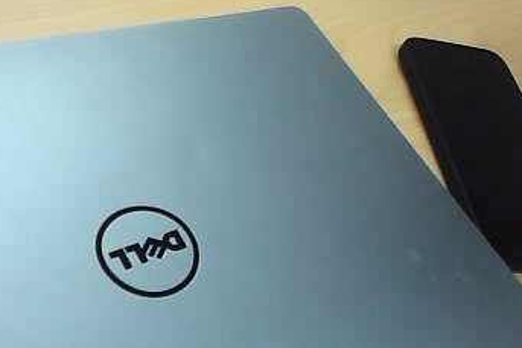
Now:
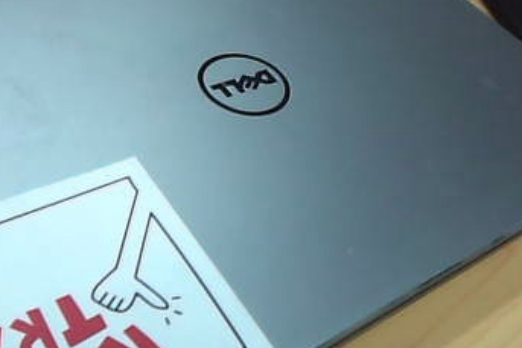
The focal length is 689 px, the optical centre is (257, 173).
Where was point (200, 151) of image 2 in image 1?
out of view
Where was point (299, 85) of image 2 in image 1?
[209, 253]
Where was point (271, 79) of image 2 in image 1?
[180, 244]
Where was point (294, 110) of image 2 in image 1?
[198, 288]
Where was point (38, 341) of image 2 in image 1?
out of view
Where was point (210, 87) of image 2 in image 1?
[108, 254]
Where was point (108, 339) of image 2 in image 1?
out of view
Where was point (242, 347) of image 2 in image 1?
out of view
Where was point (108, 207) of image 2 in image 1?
out of view
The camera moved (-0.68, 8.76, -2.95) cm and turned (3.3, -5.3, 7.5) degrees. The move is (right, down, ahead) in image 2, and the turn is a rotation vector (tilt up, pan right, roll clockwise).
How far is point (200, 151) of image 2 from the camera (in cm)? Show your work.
Match in image 1: out of view, so can't triangulate
Depth ~ 26.3 cm
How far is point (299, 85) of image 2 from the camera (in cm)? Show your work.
Match in image 1: (209, 253)
Lens distortion: small
Without the rotation = (209, 253) rotated by (-3.3, 5.3, -7.5) degrees = (286, 295)
Parallax in y = 295 - 85 = 210 px
Pixels from centre = 295 - 173 = 122 px
Depth = (focal length * move down - pixels from centre * move ahead) / parallax = (689 * 8.76 - 122 * (-2.95)) / 210 = (6035.64 - (-359.9)) / 210 = 6395.54 / 210 = 30.5 cm
